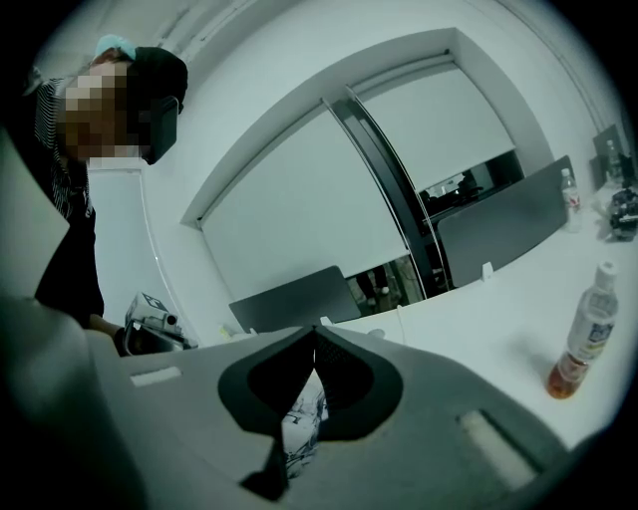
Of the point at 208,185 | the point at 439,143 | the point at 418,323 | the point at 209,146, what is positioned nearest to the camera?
the point at 418,323

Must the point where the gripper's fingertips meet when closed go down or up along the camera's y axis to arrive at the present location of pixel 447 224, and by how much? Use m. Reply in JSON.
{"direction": "up", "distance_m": 0.135}

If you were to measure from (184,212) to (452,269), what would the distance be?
1.548 metres

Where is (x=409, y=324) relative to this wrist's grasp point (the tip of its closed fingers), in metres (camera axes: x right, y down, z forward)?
(0.296, 0.169, 0.292)

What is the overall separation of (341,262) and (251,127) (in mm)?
804

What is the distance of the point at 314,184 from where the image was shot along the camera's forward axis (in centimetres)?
67.8

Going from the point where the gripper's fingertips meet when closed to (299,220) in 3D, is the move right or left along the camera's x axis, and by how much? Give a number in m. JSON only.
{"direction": "left", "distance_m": 0.078}

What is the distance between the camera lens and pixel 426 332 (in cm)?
33.3

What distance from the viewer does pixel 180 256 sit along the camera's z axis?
903mm

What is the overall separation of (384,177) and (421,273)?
1.517 ft

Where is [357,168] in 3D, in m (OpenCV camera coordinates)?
(0.180, -0.369, 0.595)

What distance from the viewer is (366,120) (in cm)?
57.1

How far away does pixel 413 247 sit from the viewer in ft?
1.962

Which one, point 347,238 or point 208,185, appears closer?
point 347,238

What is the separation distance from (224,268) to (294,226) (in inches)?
28.27

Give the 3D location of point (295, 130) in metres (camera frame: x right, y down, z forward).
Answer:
(-0.106, -0.628, 0.644)

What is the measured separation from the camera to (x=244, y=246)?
0.927 meters

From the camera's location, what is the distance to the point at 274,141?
0.696 meters

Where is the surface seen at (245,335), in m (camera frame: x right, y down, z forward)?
(-0.497, 0.580, 0.927)

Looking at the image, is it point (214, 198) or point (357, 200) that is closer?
point (357, 200)

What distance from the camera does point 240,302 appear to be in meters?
0.828

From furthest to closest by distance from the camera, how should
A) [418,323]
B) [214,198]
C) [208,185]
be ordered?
[214,198], [208,185], [418,323]

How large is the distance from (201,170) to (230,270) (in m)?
0.720

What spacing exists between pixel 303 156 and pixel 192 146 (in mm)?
867

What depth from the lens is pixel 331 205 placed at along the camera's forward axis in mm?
672

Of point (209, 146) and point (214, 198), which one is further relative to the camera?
point (214, 198)

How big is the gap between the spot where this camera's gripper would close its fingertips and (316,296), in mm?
509
